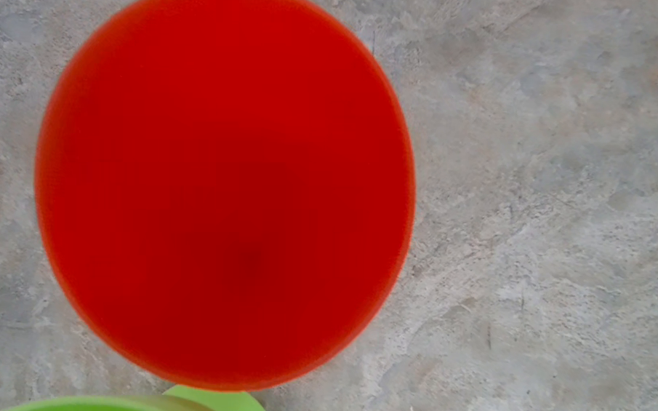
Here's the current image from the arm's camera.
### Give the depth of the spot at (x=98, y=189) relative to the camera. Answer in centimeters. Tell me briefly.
From the lens, the spot at (x=98, y=189) is about 12.3 cm away.

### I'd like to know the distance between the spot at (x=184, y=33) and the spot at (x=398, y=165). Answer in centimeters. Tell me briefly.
The distance separating the spot at (x=184, y=33) and the spot at (x=398, y=165) is roughly 6.0 cm.

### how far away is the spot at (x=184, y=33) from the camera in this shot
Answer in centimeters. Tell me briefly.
The spot at (x=184, y=33) lies at roughly 12.5 cm from the camera.

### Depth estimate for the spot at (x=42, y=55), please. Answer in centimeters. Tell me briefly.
In camera coordinates, the spot at (x=42, y=55) has a depth of 28.1 cm.

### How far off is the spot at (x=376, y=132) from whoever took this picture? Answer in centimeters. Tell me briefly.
The estimated depth of the spot at (x=376, y=132) from the camera is 12.4 cm.

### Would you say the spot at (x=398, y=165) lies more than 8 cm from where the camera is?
yes

